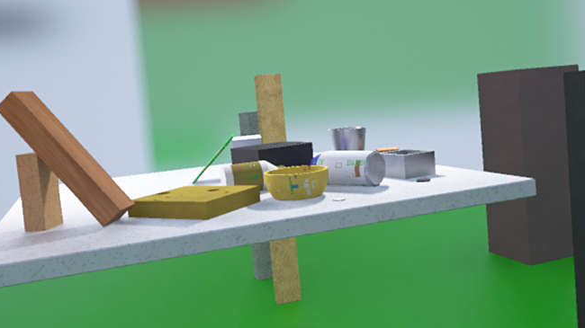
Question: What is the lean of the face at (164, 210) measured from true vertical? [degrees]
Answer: 0 degrees

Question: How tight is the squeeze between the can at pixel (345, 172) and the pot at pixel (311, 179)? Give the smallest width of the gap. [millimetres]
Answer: 31 mm

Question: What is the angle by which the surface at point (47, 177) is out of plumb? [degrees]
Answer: 0 degrees

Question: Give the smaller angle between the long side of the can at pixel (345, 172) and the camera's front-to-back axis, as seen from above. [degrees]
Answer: 47 degrees

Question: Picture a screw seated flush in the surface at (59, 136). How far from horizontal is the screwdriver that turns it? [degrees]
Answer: 38 degrees

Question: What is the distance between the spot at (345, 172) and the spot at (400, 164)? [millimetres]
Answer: 127 mm

